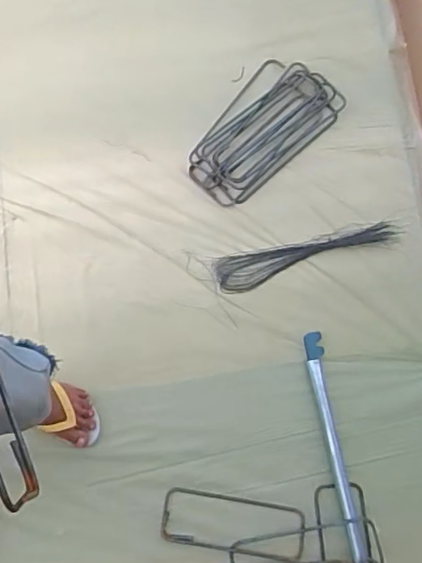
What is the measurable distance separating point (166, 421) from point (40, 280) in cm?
46.1

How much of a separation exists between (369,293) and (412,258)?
13.5 cm

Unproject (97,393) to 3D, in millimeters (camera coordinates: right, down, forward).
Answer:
(-260, 255, 1275)

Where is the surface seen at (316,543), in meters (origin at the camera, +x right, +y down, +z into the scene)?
(0.222, 0.554, 1.203)

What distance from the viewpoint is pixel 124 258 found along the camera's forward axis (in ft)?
4.41

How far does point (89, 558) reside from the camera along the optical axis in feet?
3.93

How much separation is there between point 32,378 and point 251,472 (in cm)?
60.5

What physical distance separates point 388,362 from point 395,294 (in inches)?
6.25

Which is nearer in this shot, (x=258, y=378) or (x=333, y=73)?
(x=258, y=378)

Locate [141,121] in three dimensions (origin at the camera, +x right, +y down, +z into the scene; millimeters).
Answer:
(-181, -417, 1447)

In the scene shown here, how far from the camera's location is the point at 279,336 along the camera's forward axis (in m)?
1.31

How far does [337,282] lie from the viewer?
134.3 centimetres

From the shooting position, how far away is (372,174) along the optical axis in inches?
55.73

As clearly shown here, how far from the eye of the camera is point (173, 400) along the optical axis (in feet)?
4.13

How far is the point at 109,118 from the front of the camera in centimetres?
145.4

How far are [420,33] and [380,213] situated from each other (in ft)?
1.79

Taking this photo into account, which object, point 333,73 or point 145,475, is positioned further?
point 333,73

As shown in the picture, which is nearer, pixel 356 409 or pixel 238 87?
pixel 356 409

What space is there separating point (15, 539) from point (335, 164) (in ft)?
3.75

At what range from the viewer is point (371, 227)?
137.2cm

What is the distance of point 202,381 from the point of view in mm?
1267
